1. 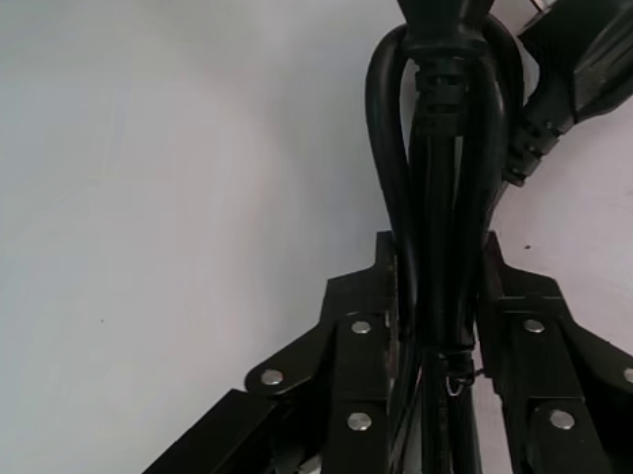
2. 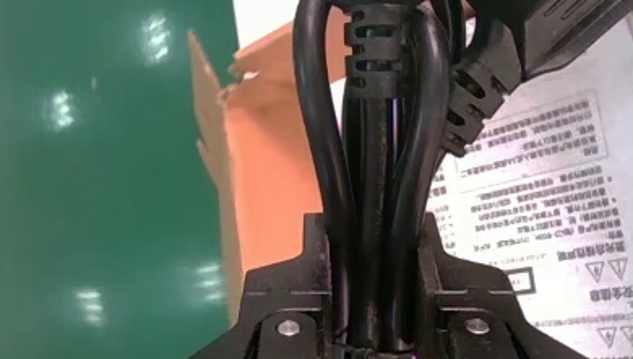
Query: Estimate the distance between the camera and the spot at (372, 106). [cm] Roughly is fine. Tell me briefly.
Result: 14 cm.
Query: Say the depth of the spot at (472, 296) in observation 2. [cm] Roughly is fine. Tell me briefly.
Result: 13 cm.
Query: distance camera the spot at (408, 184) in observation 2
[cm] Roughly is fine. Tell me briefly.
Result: Estimated at 14 cm.
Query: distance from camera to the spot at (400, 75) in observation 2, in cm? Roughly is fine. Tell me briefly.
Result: Maybe 14 cm.
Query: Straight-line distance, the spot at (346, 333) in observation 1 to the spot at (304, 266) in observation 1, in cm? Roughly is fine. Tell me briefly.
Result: Around 8 cm.
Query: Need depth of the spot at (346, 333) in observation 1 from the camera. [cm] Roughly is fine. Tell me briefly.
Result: About 12 cm.
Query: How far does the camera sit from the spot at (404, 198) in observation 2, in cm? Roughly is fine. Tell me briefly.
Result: Approximately 14 cm.
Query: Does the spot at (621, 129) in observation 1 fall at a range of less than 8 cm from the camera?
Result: no
